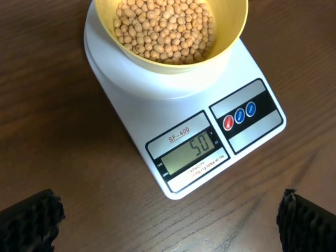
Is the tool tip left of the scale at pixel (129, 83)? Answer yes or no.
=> no
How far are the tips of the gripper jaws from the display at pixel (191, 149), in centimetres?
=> 12.6 cm
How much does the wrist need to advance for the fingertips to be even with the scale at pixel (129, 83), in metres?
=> 0.135 m
